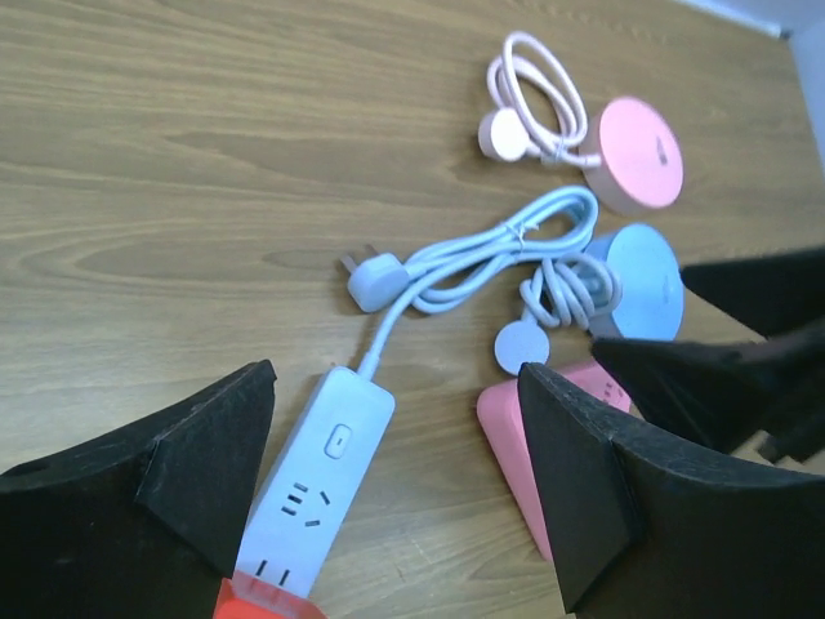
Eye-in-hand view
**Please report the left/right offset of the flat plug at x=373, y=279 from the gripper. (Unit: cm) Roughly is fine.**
left: 2 centimetres

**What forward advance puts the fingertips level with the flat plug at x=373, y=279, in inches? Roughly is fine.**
5 inches

